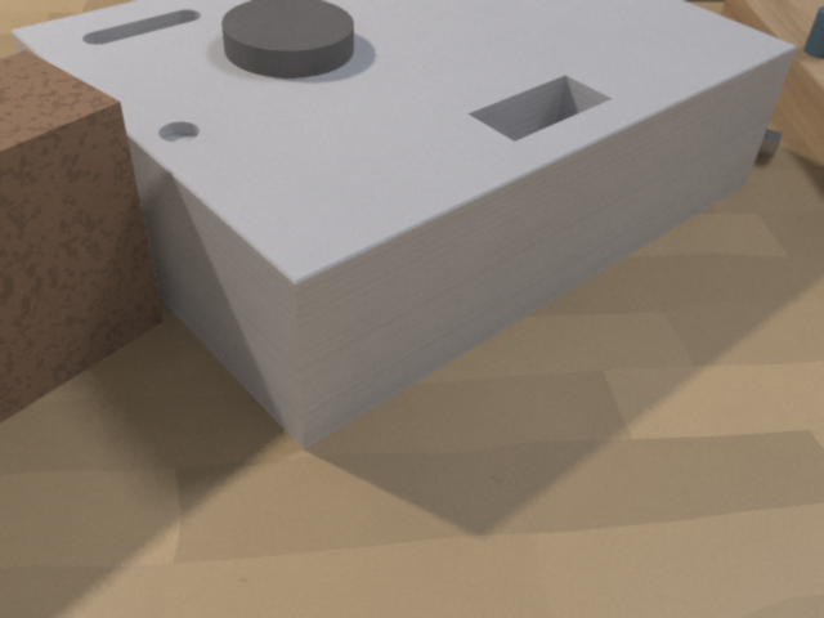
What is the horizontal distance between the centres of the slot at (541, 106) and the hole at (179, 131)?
Approx. 9.3 cm
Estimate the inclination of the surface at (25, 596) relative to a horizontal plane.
Approx. 0 degrees
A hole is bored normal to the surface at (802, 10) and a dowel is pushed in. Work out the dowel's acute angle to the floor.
Approx. 90 degrees
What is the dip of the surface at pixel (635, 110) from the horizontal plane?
Approx. 0 degrees
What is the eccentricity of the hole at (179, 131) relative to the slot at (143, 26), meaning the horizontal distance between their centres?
Approx. 6.2 cm
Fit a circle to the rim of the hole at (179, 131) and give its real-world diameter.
Approx. 1.0 cm
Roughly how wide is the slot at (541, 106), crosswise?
Approx. 1.7 cm
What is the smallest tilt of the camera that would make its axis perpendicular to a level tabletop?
Approx. 48 degrees
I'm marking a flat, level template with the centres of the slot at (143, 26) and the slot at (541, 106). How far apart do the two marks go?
Approx. 11.8 cm
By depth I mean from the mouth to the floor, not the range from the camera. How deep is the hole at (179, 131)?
Approx. 0.3 cm
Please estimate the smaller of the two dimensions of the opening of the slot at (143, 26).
Approx. 0.9 cm
